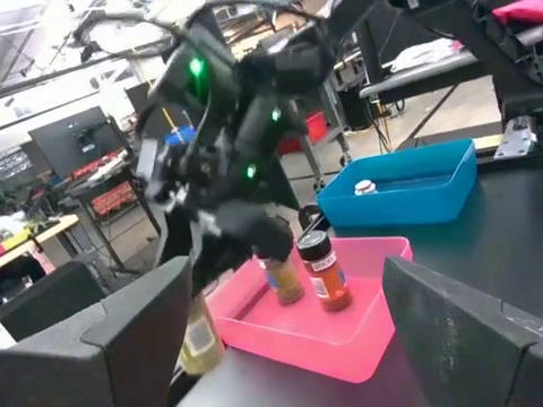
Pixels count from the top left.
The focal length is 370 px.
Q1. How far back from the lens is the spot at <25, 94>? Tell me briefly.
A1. In this image, the depth of the spot at <25, 94> is roughly 421.5 cm.

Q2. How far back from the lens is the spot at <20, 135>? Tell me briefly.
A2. In this image, the depth of the spot at <20, 135> is roughly 413.6 cm.

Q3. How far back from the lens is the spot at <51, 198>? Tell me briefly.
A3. In this image, the depth of the spot at <51, 198> is roughly 289.1 cm.

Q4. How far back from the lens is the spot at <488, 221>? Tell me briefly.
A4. In this image, the depth of the spot at <488, 221> is roughly 54.6 cm.

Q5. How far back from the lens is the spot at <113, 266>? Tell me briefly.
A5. In this image, the depth of the spot at <113, 266> is roughly 335.1 cm.

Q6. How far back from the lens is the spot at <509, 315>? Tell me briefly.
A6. In this image, the depth of the spot at <509, 315> is roughly 7.0 cm.

